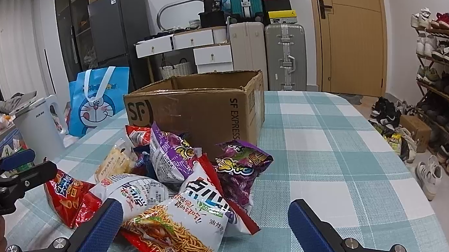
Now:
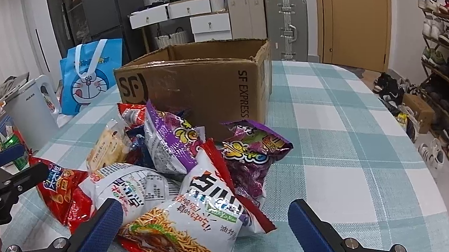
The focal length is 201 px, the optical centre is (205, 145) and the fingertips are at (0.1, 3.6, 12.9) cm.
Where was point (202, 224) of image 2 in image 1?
[194, 217]
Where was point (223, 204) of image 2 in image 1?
[212, 202]
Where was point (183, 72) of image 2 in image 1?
[184, 100]
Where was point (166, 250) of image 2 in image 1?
[163, 241]
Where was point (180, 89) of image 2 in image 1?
[181, 115]
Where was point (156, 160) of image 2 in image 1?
[159, 171]
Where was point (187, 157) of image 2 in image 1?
[185, 168]
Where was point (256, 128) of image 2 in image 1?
[244, 146]
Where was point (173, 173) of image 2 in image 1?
[173, 182]
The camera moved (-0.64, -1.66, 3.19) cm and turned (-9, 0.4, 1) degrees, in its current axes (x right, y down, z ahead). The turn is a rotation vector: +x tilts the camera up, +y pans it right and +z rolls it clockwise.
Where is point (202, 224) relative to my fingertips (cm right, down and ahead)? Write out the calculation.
In image 1: (194, 217)
Lens distortion: small
With the camera's turn undone = (194, 217) rotated by (9, -0.4, -1) degrees = (194, 183)
Parallax in y = 183 - 224 = -41 px
Pixels from centre = 183 - 145 = 38 px
Depth = (focal length × move down - pixels from centre × move ahead) / parallax = (201 × (-1.66) - 38 × 3.19) / (-41) = (-333.66 - 121.22) / (-41) = -454.88 / (-41) = 11.1 cm
Right of the camera ≈ -0.2 cm
Down from the camera ≈ 4.6 cm
Offset = (right, down, depth) - fingertips = (-0.2, 4.6, 11.1) - (0.1, 3.6, 12.9) = (-0.3, 1.0, -1.8) cm
Is that point where the fingertips would close? yes
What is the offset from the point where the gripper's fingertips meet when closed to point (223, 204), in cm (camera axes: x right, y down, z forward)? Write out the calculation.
In image 1: (212, 202)
Lens distortion: small
With the camera's turn undone = (212, 202) rotated by (9, -0.4, -1) degrees = (211, 169)
Parallax in y = 169 - 204 = -35 px
Pixels from centre = 169 - 145 = 24 px
Depth = (focal length × move down - pixels from centre × move ahead) / parallax = (201 × (-1.66) - 24 × 3.19) / (-35) = (-333.66 - 76.56) / (-35) = -410.22 / (-35) = 11.7 cm
Right of the camera = (x - centre x) × depth / focal length = (223 - 205) × 11.7 / 201 = 1.0 cm
Down from the camera = (y - centre y) × depth / focal length = (204 - 145) × 11.7 / 201 = 3.4 cm
Offset = (right, down, depth) - fingertips = (1.0, 3.4, 11.7) - (0.1, 3.6, 12.9) = (0.9, -0.2, -1.2) cm
Is that point where the fingertips would close? yes
